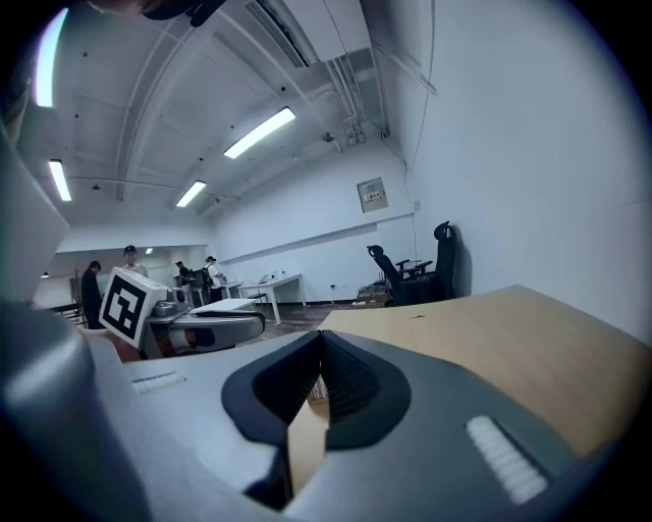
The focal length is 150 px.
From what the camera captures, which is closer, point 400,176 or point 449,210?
point 449,210

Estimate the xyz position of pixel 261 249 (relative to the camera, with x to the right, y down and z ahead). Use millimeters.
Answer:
(-1437, -121, 3387)

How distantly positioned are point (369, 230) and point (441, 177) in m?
1.514

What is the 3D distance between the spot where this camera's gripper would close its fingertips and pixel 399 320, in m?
0.581

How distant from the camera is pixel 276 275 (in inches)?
134.00

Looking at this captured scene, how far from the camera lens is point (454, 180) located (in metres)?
0.887

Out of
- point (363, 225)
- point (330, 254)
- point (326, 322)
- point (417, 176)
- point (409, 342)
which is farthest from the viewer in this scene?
point (330, 254)

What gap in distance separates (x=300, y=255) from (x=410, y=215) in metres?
2.147

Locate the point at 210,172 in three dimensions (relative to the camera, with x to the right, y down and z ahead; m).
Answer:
(-2.260, -1.628, 2.440)

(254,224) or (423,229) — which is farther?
(254,224)

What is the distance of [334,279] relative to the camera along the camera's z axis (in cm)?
288.1

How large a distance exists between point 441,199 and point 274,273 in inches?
129.92

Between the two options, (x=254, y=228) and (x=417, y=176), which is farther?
(x=254, y=228)

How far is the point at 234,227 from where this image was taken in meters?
3.645

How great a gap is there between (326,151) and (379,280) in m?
2.503

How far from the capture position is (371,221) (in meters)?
2.441

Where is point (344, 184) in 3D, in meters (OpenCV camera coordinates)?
(0.365, -1.229, 2.529)

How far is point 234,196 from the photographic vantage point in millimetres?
3301

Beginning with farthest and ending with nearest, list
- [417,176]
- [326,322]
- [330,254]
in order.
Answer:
[330,254]
[417,176]
[326,322]

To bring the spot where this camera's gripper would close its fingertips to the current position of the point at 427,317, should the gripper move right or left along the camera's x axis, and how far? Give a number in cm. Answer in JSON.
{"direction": "right", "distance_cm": 40.8}

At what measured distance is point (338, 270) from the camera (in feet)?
9.292

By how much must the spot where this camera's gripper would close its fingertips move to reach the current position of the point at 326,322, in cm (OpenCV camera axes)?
(1.9, 26.9, 58.4)

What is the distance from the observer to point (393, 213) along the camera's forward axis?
228.0 centimetres

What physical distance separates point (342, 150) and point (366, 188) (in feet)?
2.796

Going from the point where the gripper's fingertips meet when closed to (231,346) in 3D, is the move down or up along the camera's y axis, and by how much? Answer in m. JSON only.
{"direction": "down", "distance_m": 0.051}

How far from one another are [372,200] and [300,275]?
1976 millimetres

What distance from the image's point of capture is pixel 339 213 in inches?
103.62
